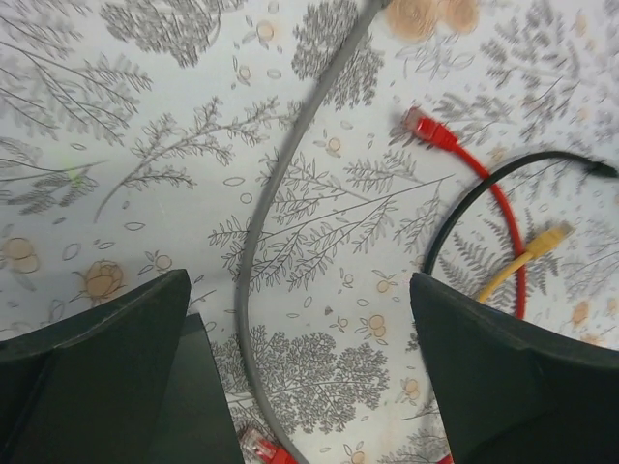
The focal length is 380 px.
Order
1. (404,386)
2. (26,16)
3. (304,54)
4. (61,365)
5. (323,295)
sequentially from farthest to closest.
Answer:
(404,386), (323,295), (304,54), (26,16), (61,365)

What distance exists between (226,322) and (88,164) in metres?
0.11

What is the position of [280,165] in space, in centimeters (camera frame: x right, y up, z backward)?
(-1.2, 3.9, -21.0)

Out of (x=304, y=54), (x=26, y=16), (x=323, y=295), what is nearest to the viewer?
(x=26, y=16)

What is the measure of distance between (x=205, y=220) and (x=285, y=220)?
4.5 centimetres

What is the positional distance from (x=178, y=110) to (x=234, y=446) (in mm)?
176

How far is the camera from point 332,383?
244mm

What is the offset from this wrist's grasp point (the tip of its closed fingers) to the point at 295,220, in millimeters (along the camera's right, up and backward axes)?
(-2, 27, -73)

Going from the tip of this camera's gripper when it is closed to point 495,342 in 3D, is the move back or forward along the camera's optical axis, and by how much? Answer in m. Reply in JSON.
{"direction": "back", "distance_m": 0.065}

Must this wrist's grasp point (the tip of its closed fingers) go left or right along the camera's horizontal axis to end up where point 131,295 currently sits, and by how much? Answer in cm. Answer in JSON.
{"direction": "left", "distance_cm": 5.0}

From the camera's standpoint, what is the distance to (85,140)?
17.9 centimetres

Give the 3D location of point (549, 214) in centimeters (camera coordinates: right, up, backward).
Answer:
(19.9, 1.7, -30.2)

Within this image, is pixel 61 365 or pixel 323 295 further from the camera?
pixel 323 295

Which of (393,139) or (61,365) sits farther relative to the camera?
(393,139)

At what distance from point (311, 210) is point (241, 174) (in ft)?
0.15

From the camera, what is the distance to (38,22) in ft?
0.55

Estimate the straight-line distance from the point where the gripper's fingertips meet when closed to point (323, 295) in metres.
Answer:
0.09

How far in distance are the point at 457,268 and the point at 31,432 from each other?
0.26 meters

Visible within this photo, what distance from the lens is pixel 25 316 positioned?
0.582ft

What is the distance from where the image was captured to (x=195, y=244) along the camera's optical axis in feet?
0.67

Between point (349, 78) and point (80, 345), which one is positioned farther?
point (349, 78)

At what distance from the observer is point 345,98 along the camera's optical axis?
22.6cm

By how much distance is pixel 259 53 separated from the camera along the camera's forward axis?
0.20 metres

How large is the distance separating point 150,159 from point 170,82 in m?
0.04

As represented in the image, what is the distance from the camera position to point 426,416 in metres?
0.28

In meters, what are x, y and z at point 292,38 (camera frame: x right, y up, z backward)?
(-0.005, 0.110, -0.210)

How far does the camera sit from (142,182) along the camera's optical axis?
0.623 ft
